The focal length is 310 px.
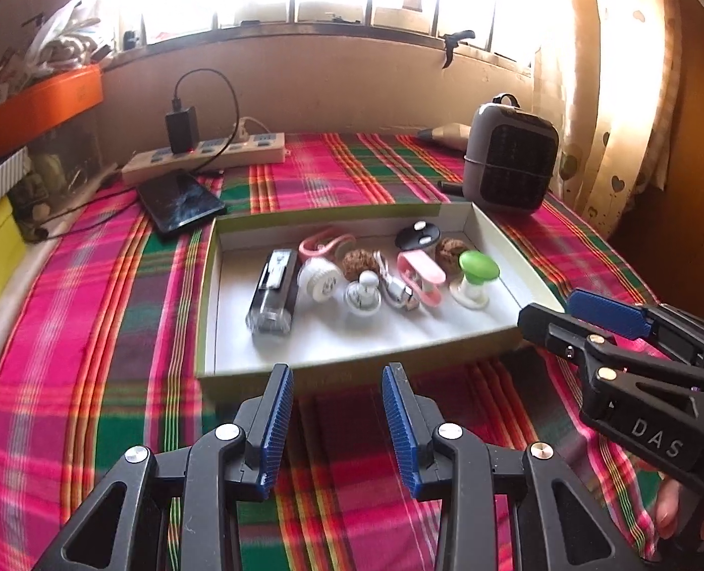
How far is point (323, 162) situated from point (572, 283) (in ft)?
1.161

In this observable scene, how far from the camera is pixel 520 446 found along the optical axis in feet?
0.493

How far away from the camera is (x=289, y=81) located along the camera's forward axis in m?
0.468

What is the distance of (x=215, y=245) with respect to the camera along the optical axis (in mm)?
222

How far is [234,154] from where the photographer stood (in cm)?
37.9

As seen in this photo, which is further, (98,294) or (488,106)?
(488,106)

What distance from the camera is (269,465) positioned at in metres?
0.069

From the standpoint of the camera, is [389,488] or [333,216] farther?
[333,216]

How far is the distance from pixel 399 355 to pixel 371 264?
8.4 cm

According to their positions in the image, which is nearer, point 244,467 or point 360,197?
point 244,467

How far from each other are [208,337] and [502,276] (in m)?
0.238

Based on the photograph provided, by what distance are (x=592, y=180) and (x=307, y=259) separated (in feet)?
2.951

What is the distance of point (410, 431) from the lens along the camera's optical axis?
0.078 metres

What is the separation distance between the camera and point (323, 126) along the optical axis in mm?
540

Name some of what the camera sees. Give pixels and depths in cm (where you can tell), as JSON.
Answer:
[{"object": "power strip", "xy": [206, 155], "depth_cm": 37.1}, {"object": "shallow white box", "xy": [504, 264]}, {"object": "grey heater", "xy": [509, 161], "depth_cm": 30.0}, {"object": "pink clip", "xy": [421, 274], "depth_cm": 21.7}, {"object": "phone", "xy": [181, 201], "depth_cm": 30.1}]

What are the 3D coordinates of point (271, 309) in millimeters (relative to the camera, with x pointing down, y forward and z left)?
(15, 184, 49)

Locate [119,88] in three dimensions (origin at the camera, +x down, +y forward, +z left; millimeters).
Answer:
(-364, 359, 414)

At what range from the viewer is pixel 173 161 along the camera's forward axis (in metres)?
0.361
